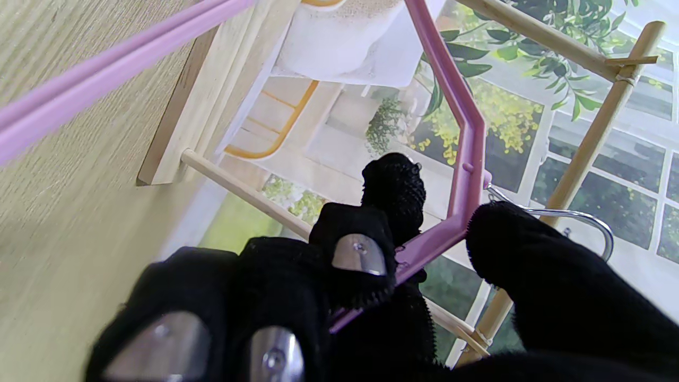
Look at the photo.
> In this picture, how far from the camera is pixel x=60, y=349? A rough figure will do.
Its depth is about 11 in.
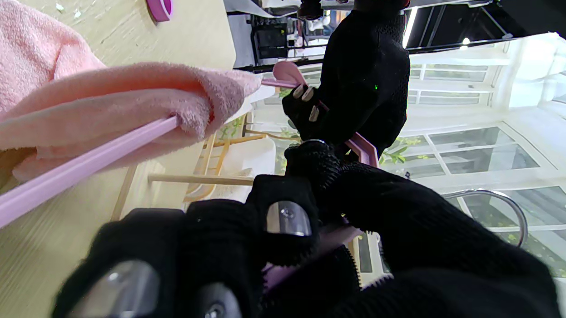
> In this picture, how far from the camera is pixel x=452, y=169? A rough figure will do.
Its depth is about 23 in.
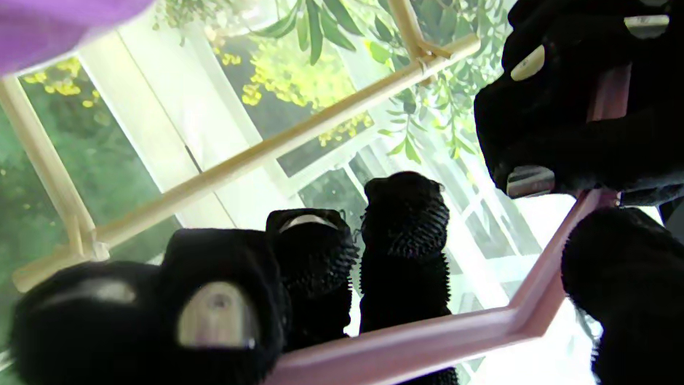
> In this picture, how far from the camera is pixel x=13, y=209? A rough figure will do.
Its depth is about 13 in.
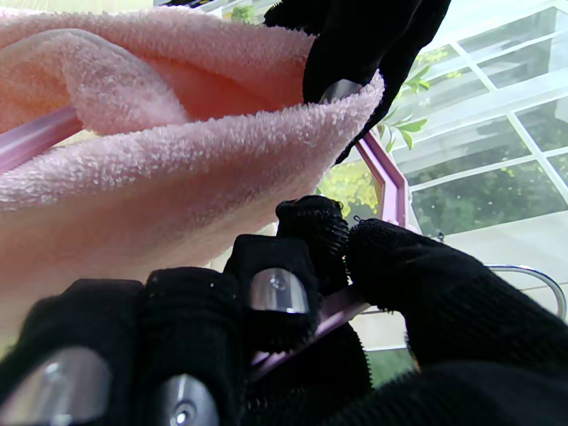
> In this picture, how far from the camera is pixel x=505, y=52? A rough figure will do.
Its depth is about 22 in.
